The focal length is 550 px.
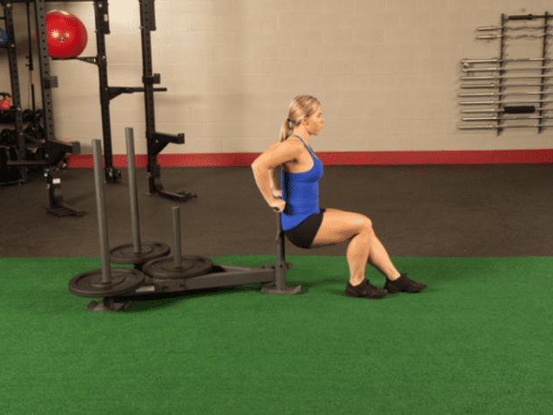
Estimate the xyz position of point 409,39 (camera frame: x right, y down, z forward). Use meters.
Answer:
(1.77, -2.23, 7.32)

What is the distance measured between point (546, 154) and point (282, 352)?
21.7 feet

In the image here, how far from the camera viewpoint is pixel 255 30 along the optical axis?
734cm

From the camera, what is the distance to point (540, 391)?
1.80m

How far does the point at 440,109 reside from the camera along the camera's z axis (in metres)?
7.45

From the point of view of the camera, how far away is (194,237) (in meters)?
4.04

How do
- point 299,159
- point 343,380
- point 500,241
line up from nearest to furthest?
point 343,380, point 299,159, point 500,241

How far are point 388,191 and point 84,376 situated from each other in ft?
13.8

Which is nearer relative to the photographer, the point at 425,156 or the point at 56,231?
the point at 56,231

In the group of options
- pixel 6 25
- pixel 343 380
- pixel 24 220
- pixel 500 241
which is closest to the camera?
pixel 343 380

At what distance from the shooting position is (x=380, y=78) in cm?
743

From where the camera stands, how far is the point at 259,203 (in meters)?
5.23

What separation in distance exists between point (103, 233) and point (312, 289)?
108cm

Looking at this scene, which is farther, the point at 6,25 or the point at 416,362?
the point at 6,25

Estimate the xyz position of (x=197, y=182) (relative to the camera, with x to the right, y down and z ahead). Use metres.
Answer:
(-0.92, -0.29, 6.42)

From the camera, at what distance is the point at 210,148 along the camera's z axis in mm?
7637

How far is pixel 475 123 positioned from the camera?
745 cm

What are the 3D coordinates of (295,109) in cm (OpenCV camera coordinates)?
(9, -45, 257)

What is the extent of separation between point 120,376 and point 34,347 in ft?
1.55

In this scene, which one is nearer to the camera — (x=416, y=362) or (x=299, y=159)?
(x=416, y=362)

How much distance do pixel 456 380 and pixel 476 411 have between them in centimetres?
19

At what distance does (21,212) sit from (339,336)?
368cm

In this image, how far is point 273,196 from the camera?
258cm
